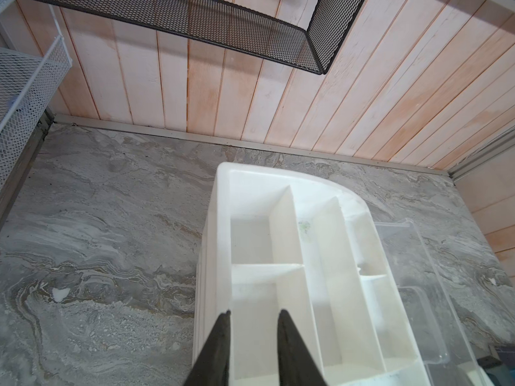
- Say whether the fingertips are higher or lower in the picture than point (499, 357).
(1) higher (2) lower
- (1) higher
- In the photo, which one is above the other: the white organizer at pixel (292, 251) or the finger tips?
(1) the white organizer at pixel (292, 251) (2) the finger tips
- (1) the white organizer at pixel (292, 251)
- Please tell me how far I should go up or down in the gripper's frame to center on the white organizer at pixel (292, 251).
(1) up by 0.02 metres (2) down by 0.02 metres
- (2) down by 0.02 metres
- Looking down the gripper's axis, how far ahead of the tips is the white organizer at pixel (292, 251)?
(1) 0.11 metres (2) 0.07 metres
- (2) 0.07 metres
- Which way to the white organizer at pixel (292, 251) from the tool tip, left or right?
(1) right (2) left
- (1) right
